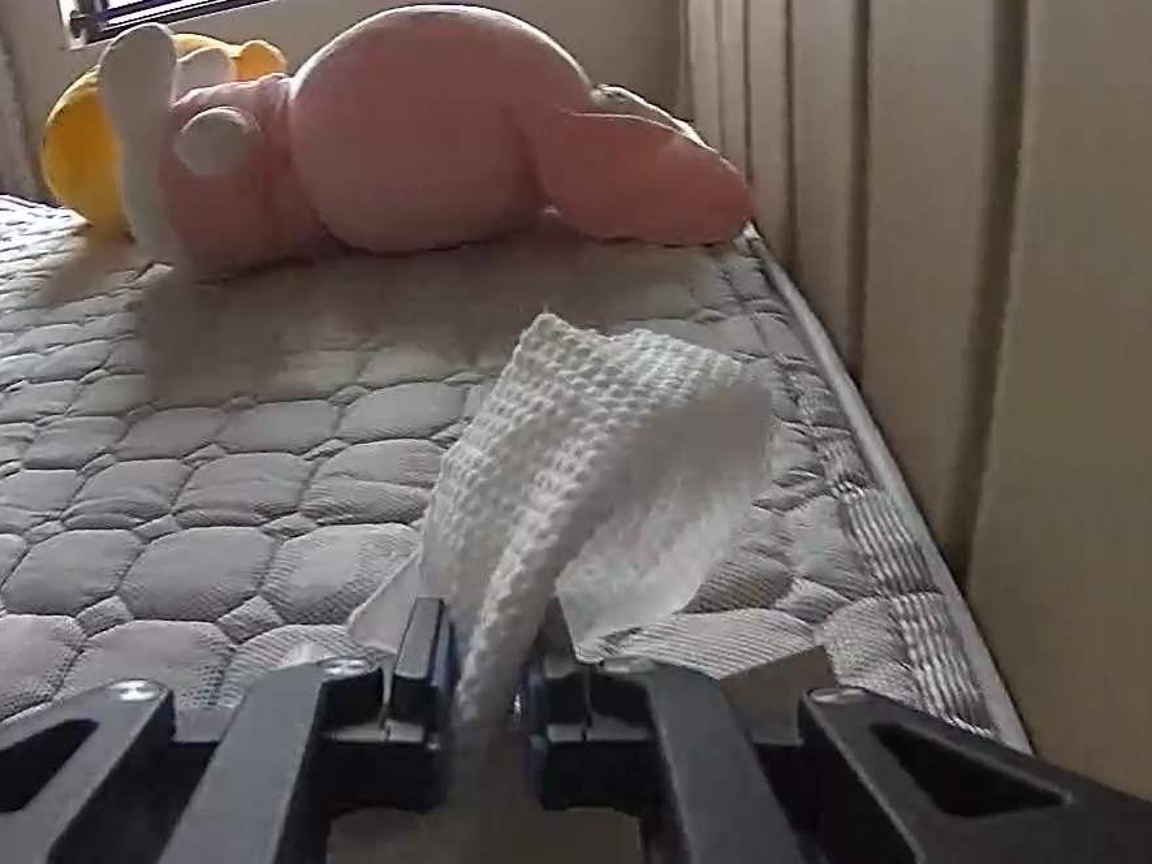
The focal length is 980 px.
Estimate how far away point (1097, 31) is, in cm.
21.1
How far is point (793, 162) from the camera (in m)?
0.641
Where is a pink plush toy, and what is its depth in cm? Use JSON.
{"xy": [432, 129], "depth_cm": 70.6}
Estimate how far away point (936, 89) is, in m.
0.346
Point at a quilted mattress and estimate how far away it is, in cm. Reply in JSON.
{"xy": [13, 469], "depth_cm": 54.1}
